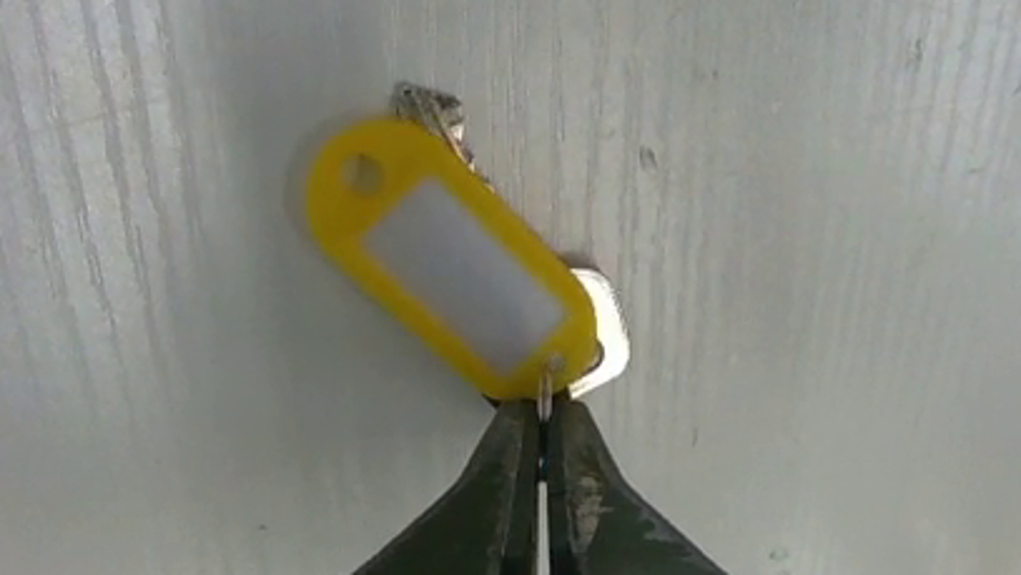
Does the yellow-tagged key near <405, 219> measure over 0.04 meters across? no
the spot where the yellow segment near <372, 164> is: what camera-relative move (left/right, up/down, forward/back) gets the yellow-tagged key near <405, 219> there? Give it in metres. left 0.004 meters, up 0.007 meters, back 0.004 meters
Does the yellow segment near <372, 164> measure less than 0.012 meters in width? no
